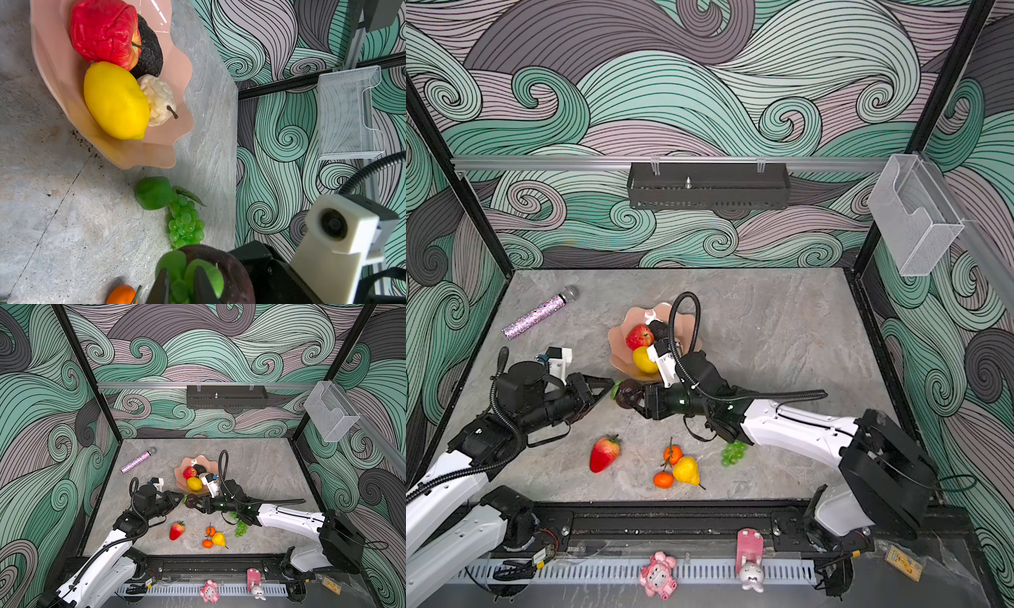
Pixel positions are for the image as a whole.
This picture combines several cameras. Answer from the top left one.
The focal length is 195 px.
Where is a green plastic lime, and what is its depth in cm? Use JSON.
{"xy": [153, 193], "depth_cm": 29.0}
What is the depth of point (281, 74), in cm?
78.1
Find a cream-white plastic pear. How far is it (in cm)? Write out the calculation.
Pixel: (158, 101)
Opposite edges: (152, 75), (164, 122)
Apparent span = sqrt((164 - 152)^2 + (122 - 75)^2) = 49 px
Real span: about 6.0 cm
Depth = focal length * real span / apparent span = 195 * 6.0 / 49 = 23.9 cm
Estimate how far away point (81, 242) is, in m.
0.234
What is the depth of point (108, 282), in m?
0.264
